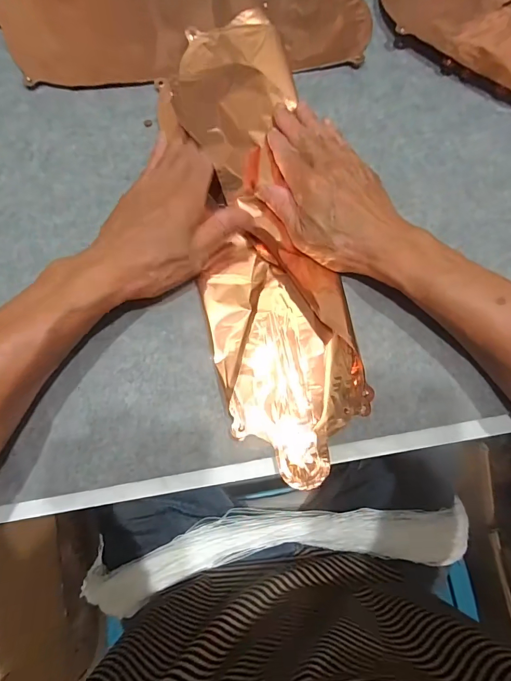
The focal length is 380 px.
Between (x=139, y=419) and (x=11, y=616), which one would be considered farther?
(x=11, y=616)

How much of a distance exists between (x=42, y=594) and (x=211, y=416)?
1.886ft

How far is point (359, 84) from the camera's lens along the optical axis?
381mm

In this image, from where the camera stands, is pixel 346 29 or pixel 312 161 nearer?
pixel 312 161

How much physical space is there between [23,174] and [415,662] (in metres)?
0.515

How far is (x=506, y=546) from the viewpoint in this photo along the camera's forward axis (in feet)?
1.876

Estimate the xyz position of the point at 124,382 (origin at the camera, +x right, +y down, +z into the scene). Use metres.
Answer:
(-0.109, 0.035, 0.315)

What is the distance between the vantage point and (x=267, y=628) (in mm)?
308

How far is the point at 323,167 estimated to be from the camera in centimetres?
31.9

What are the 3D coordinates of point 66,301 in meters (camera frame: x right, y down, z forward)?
(-0.133, -0.028, 0.268)

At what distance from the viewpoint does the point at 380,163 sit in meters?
0.364

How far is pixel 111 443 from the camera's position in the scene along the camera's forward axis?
30.5 cm

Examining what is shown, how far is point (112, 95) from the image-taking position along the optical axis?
1.215 ft

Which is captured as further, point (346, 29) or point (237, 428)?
point (346, 29)

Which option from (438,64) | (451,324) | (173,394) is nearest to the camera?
(451,324)

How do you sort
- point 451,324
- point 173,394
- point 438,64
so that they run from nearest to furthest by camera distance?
point 451,324
point 173,394
point 438,64

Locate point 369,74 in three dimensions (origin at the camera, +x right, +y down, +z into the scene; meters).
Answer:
(0.116, -0.271, 0.384)

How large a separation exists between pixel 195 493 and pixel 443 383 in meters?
0.355

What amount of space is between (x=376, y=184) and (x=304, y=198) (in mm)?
66

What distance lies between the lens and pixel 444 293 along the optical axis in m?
0.281

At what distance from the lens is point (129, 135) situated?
0.365 meters

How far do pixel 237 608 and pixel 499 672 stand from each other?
203 mm

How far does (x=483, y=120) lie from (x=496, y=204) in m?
0.089
